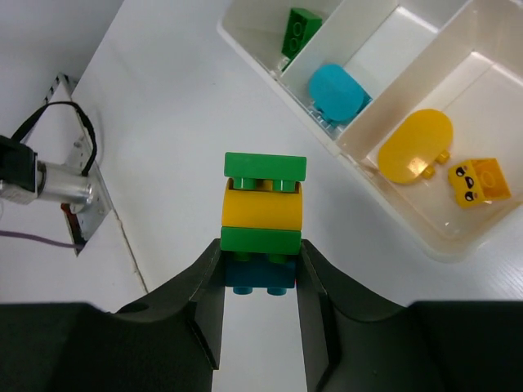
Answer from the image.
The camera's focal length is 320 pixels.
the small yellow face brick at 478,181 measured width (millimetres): 36
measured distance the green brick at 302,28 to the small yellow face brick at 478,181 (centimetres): 23.0
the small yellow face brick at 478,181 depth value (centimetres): 22.3
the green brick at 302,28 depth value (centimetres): 33.4
